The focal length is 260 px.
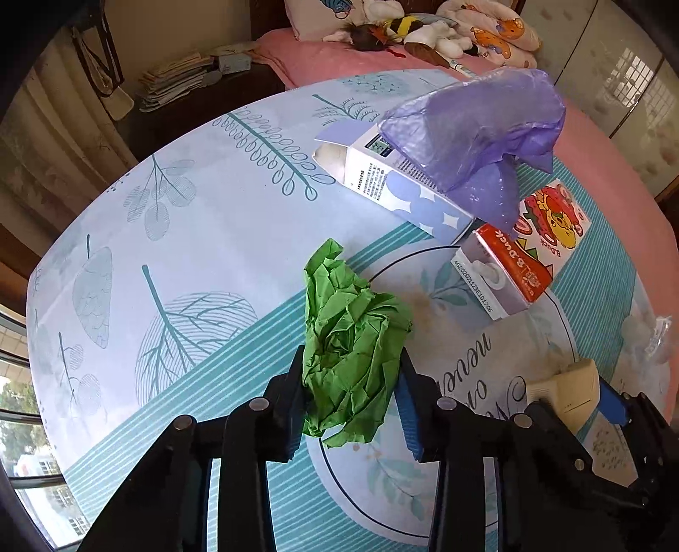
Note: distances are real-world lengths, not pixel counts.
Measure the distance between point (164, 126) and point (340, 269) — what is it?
0.876 meters

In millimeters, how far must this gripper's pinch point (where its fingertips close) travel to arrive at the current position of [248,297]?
67

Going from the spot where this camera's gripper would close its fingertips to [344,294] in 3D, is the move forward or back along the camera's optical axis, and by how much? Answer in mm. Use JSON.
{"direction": "back", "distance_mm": 21}

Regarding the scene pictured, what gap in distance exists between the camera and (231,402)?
120mm

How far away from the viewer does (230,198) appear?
16.4cm

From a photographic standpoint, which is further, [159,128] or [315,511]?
[159,128]

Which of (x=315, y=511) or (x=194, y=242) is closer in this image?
(x=315, y=511)

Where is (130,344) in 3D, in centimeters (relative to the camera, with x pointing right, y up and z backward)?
(-14.3, -3.4, -12.2)

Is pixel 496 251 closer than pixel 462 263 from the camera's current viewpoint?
Yes

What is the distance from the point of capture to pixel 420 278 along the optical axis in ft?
0.505

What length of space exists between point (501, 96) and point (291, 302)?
0.153m

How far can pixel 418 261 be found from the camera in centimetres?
15.8

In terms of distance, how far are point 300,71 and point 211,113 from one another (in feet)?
1.025

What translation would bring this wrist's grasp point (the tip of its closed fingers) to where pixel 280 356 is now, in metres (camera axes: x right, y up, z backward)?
(-0.037, 0.000, -0.001)

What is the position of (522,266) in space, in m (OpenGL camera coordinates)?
(0.093, 0.013, -0.118)

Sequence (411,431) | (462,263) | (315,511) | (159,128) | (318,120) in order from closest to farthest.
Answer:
(411,431) < (315,511) < (462,263) < (318,120) < (159,128)

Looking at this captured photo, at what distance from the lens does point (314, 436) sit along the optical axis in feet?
0.324

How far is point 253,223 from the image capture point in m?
0.158

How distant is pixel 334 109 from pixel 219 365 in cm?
24.3

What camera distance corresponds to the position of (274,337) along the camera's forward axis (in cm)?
13.5

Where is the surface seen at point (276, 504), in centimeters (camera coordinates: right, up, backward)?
(-4.0, -11.5, -10.1)

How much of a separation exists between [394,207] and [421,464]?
15.6 centimetres

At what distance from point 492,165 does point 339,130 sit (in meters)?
0.099

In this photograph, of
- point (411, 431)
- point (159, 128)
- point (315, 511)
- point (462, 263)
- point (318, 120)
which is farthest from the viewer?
point (159, 128)

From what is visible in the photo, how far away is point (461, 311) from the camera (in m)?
0.149

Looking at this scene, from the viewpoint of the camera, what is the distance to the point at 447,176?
0.122 meters

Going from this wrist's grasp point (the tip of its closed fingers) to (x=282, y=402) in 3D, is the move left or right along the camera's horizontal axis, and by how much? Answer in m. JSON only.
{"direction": "left", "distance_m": 0.023}
